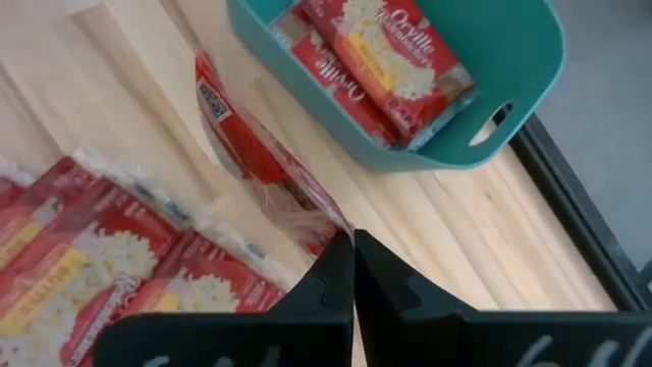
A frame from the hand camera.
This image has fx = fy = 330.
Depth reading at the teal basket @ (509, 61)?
Maybe 30.9cm.
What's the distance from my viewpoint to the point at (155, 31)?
The depth is 30.2cm.
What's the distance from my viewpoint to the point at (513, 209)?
The depth is 37.8cm.
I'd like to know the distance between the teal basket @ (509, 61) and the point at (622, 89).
~180.2cm
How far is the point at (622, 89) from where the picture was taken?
Around 156.4cm.
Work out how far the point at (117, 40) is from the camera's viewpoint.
Roughly 29.3cm from the viewpoint.
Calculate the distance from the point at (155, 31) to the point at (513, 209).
It's about 41.6cm.
